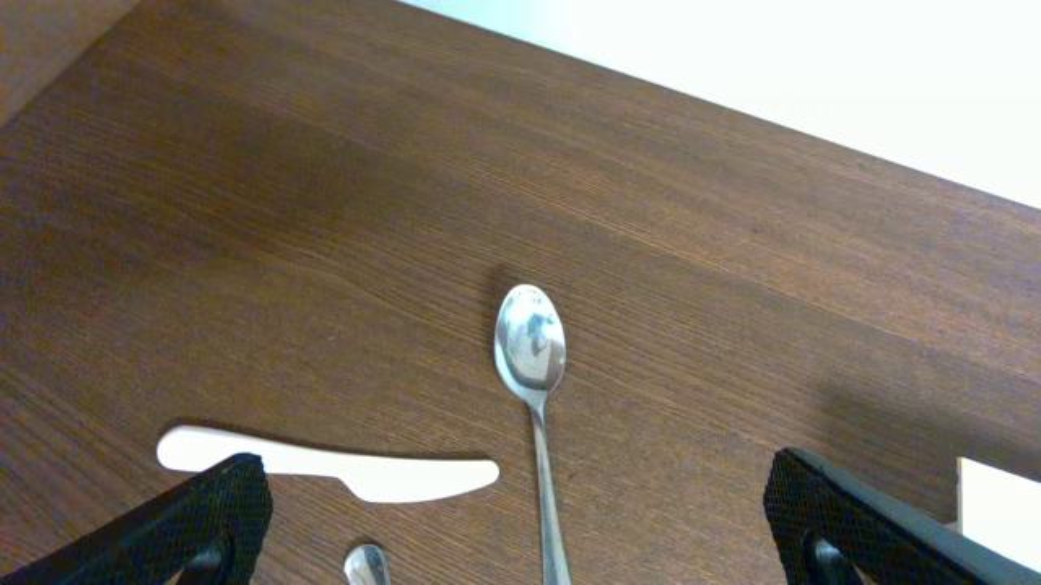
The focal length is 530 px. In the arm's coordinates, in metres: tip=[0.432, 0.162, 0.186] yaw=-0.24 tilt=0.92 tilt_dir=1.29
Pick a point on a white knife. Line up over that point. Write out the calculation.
White knife: at (387, 480)
Spot straight below the gripper: (498, 531)
Gap right in the picture ≈ -0.059 m
Gap up in the picture ≈ 0.025 m
Picture right, in the arm's axes = (cos(yaw), sin(yaw)) = (cos(-0.24), sin(-0.24)) = (0.971, -0.238)
Picture up, in the arm's axes = (-sin(yaw), cos(yaw)) = (0.238, 0.971)
Move = gap right × picture right + gap up × picture up = -0.059 × (0.971, -0.238) + 0.025 × (0.238, 0.971) = (-0.051, 0.038) m
Goal = tip + move = (0.432, 0.162) + (-0.051, 0.038) = (0.381, 0.200) m
Length of the move = √((-0.051)² + 0.038²) = 0.064 m
Lined up before moving (within 0.02 m)? 0.064 ≥ 0.02, so no
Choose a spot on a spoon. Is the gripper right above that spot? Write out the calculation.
Spoon: at (529, 327)
Spot straight below the gripper: (498, 531)
Gap right in the picture ≈ 0.015 m
Gap up in the picture ≈ 0.104 m
Picture right, in the arm's axes = (cos(yaw), sin(yaw)) = (cos(-0.24), sin(-0.24)) = (0.971, -0.238)
Picture up, in the arm's axes = (-sin(yaw), cos(yaw)) = (0.238, 0.971)
Move = gap right × picture right + gap up × picture up = 0.015 × (0.971, -0.238) + 0.104 × (0.238, 0.971) = (0.039, 0.097) m
Goal = tip + move = (0.432, 0.162) + (0.039, 0.097) = (0.471, 0.259) m
Length of the move = √(0.039² + 0.097²) = 0.105 m
Lined up (within 0.02 m)? 0.105 ≥ 0.02, so no
